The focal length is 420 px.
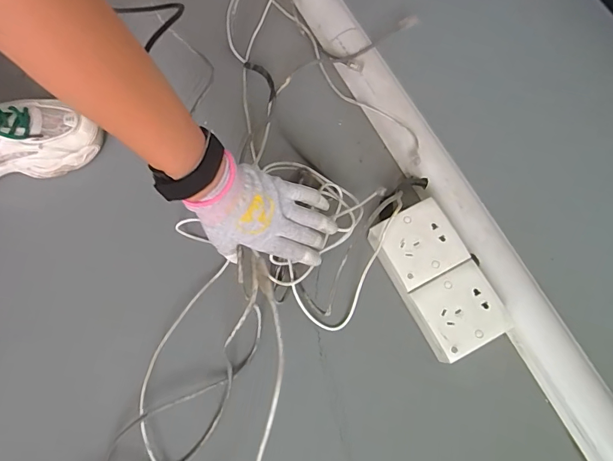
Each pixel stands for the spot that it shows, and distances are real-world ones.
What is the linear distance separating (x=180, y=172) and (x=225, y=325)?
25.6 centimetres

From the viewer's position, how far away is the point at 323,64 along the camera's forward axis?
587 mm

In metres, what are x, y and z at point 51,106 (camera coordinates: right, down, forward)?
(-0.334, -0.163, 0.546)

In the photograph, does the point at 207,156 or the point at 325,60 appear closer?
the point at 207,156

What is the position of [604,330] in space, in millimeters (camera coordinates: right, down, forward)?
(499, 168, 698)

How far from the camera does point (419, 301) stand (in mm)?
465

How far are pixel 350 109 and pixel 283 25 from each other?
6.77 inches

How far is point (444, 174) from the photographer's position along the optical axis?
20.87 inches

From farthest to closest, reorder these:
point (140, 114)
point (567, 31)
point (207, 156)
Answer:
point (567, 31) > point (207, 156) > point (140, 114)

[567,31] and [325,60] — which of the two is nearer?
[325,60]

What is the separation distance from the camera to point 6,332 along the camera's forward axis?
604mm

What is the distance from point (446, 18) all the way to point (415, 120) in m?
0.455

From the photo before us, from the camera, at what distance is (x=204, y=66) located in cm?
57.4

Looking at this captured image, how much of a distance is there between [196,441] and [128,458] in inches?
3.00

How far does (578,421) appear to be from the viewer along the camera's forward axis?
46.1 cm

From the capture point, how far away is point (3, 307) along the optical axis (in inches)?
24.22

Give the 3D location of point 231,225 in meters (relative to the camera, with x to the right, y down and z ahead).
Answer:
(-0.070, -0.005, 0.389)

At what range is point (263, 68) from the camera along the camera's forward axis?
0.584 m

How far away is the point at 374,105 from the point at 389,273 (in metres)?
0.230

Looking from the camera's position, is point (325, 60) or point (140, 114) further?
point (325, 60)

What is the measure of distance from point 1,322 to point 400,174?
0.607 meters

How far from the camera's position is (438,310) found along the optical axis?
0.460 metres

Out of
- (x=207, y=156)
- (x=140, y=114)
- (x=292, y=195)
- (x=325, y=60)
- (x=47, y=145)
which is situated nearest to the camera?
(x=140, y=114)
